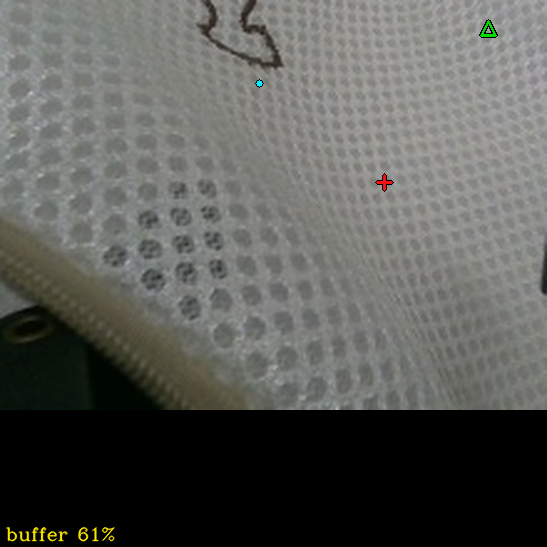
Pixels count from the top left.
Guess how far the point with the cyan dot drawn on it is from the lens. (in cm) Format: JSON {"estimate_cm": 13.5}
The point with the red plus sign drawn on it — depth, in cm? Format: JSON {"estimate_cm": 13.7}
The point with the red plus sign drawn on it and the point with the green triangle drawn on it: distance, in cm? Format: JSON {"estimate_cm": 6.2}
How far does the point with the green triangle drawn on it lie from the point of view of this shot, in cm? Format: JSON {"estimate_cm": 15.4}
